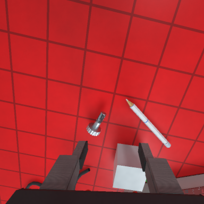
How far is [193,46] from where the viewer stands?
5.84 inches

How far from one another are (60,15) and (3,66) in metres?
0.117

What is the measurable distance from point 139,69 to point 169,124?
10.7 centimetres

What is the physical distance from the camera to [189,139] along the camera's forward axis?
0.195 metres

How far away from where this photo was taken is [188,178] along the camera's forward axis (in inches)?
8.58

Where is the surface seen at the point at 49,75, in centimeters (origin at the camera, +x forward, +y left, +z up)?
(19.1, 7.9, 4.1)

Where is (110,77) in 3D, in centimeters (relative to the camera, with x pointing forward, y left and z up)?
(17.9, -1.4, 3.7)

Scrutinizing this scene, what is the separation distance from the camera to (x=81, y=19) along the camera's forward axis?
6.26 inches

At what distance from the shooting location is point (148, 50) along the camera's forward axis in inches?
6.24

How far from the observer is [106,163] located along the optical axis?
238 mm

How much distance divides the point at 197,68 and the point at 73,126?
0.219m

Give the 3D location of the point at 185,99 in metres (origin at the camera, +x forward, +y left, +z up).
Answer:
(0.173, -0.133, 0.005)

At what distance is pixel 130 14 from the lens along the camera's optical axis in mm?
148

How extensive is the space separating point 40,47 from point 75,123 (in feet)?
0.421

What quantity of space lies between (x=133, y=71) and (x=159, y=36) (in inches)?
2.23

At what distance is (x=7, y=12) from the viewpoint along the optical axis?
6.70 inches

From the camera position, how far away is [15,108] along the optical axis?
8.66 inches
